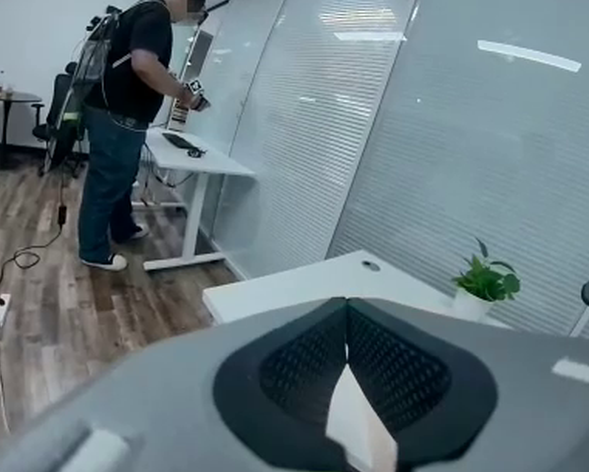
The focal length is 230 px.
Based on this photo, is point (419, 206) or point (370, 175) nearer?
point (419, 206)

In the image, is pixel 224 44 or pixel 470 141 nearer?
pixel 470 141

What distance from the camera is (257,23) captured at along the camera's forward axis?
1500mm

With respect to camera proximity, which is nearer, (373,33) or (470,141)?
(470,141)

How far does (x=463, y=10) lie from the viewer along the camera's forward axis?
52.9cm

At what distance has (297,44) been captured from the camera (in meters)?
1.203

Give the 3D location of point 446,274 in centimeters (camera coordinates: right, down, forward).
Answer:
(57.8, 17.5, 80.1)

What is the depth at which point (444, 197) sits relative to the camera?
76.7 cm

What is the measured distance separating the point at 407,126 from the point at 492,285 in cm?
70.0

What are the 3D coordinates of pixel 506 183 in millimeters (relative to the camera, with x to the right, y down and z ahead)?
(739, -154, 597)

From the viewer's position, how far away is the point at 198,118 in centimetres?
218.6

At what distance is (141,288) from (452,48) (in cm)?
204.3

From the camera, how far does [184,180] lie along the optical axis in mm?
2316

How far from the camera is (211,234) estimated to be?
6.719 feet

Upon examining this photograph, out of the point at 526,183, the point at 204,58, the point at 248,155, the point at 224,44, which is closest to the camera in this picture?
the point at 526,183

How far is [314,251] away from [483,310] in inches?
33.83

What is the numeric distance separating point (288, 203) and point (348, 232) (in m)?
0.431

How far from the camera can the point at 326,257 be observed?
119.8 cm

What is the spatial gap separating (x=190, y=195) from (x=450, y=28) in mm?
2420

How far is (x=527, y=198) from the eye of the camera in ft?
1.811

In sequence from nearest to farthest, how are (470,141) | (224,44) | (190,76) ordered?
(470,141) < (224,44) < (190,76)

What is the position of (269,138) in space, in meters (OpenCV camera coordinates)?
(-0.176, -0.616, 1.427)

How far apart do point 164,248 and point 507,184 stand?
7.021 ft
